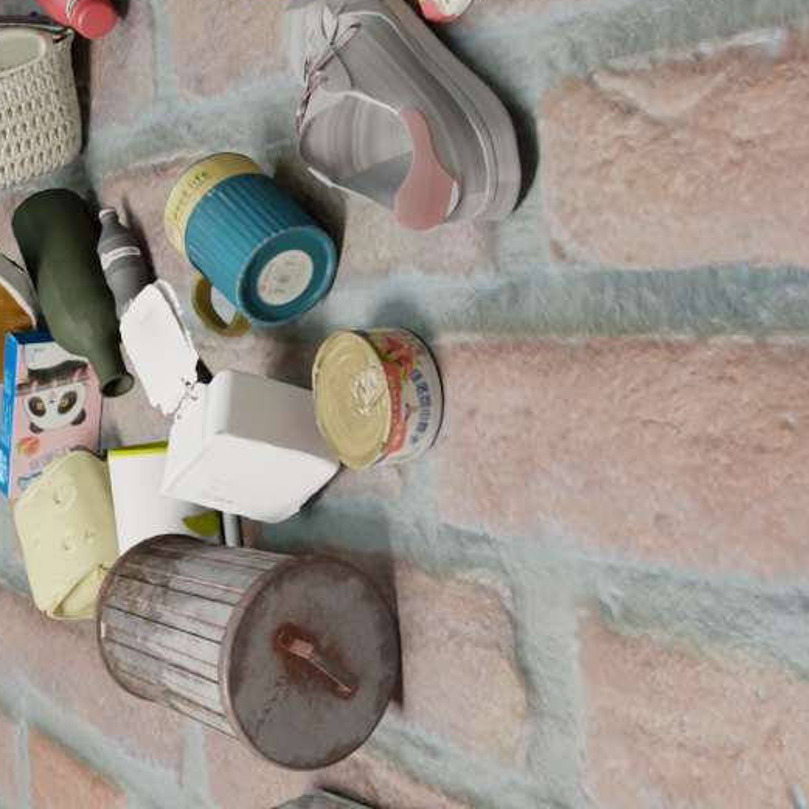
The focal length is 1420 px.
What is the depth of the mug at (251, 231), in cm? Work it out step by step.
Opposite edges: (239, 153), (239, 332)
Actual span ≈ 12.3 cm
Span in pixels = 332 - 153 = 179 px
Distance from the camera = focal length · actual span / span in pixels = 1420 · 12.3 / 179 = 97.6 cm
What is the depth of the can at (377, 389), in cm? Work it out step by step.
Opposite edges: (376, 328), (376, 466)
Actual span ≈ 8.6 cm
Span in pixels = 466 - 328 = 138 px
Distance from the camera = focal length · actual span / span in pixels = 1420 · 8.6 / 138 = 88.5 cm
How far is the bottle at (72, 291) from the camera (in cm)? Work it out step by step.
Opposite edges: (42, 190), (114, 397)
Actual span ≈ 19.2 cm
Span in pixels = √((114 - 42)² + (397 - 190)²) = 219 px
Distance from the camera = focal length · actual span / span in pixels = 1420 · 19.2 / 219 = 124.5 cm
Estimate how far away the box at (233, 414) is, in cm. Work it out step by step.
Opposite edges: (120, 316), (333, 478)
Actual span ≈ 18.1 cm
Span in pixels = √((333 - 120)² + (478 - 316)²) = 268 px
Distance from the camera = focal length · actual span / span in pixels = 1420 · 18.1 / 268 = 95.9 cm
